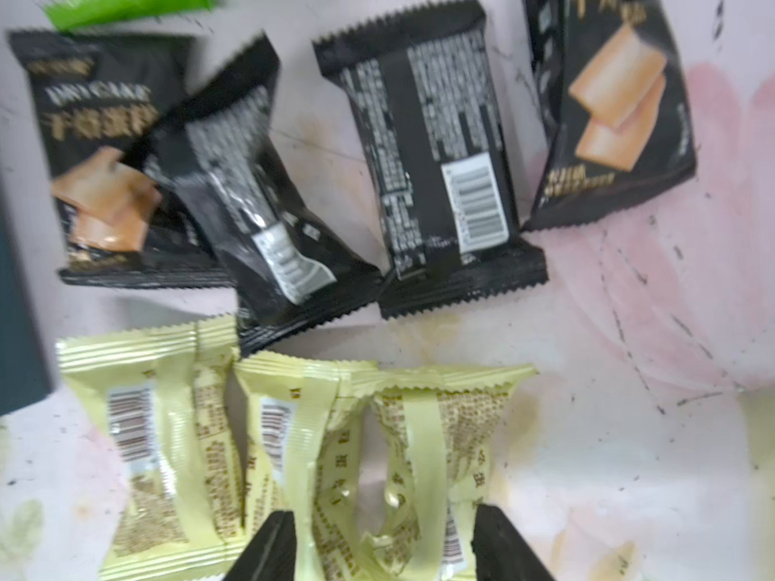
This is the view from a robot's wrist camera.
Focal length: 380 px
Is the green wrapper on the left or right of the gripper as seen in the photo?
left
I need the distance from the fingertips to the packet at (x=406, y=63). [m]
0.123m
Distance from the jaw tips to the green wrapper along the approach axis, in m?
0.084m
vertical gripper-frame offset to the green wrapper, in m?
up: 0.114m
